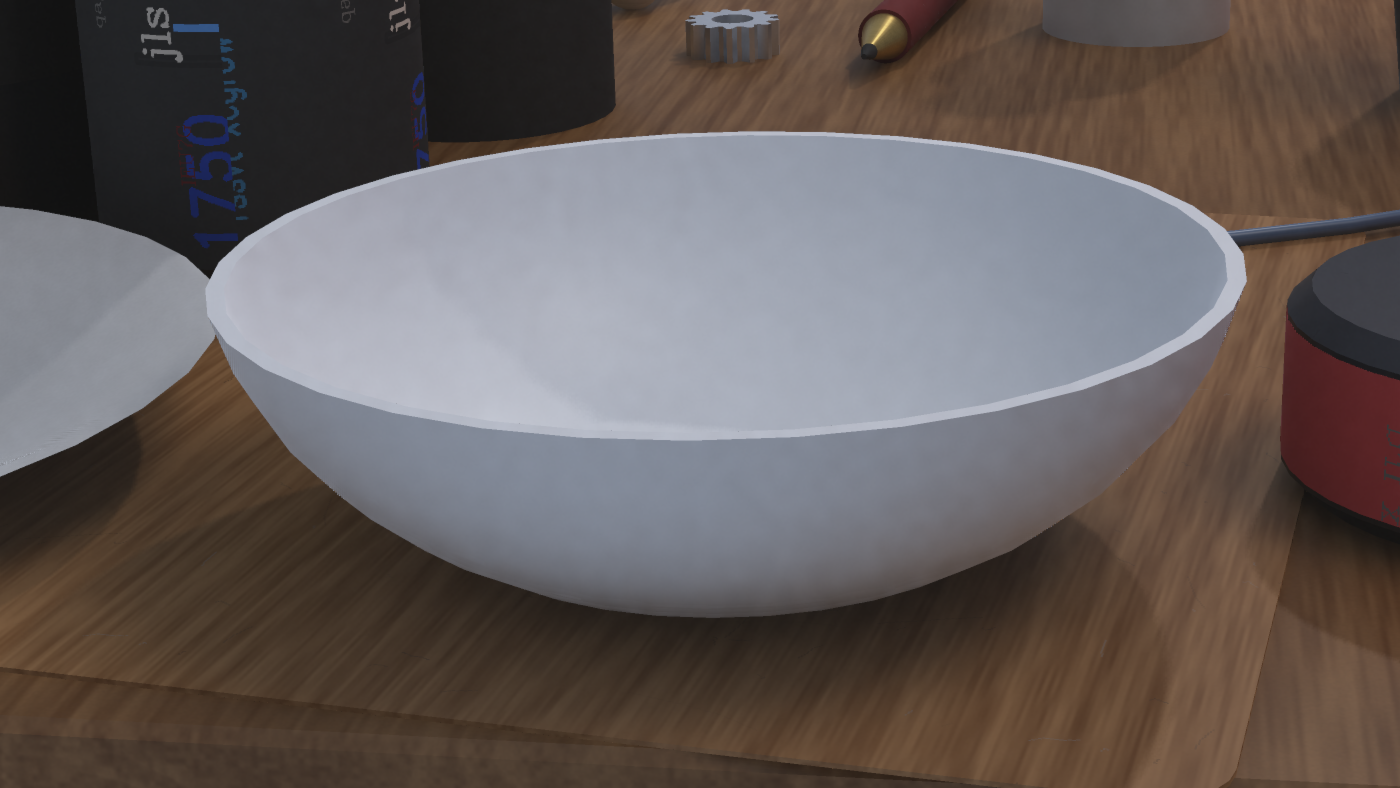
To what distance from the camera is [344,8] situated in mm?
578

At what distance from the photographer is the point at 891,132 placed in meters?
0.714

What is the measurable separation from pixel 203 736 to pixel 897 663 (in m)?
0.104

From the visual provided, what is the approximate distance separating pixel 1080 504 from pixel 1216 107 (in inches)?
13.58

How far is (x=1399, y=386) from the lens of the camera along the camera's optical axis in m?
0.429

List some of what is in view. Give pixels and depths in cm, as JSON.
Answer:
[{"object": "gear", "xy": [732, 36], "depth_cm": 79.4}]

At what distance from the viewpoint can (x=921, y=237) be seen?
1.667 ft

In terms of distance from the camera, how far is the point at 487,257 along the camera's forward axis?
50.5cm

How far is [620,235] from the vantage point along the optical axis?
0.516 metres

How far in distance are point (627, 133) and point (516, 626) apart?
0.318 m

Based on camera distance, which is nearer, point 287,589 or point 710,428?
point 287,589

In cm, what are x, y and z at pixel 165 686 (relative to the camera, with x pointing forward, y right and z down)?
(40.5, -8.1, 4.4)

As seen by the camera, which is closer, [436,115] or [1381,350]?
[1381,350]

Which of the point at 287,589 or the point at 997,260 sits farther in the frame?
the point at 997,260

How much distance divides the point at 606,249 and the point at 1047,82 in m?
0.282

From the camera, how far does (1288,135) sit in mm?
699

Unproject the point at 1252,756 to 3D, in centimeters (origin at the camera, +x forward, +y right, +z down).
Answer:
(37.6, 7.8, 5.1)

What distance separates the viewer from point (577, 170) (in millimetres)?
515
